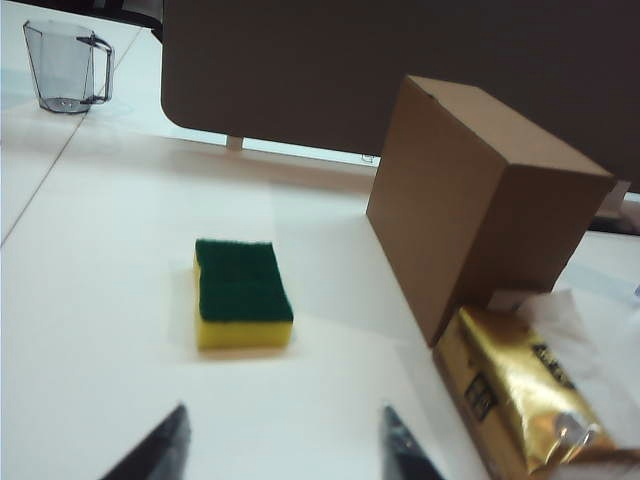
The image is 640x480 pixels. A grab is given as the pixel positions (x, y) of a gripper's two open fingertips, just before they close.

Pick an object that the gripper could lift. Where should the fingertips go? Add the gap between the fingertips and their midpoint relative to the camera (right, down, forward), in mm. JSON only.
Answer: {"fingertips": [[185, 312], [296, 322]], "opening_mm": 88, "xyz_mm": [-69, 61, 364]}

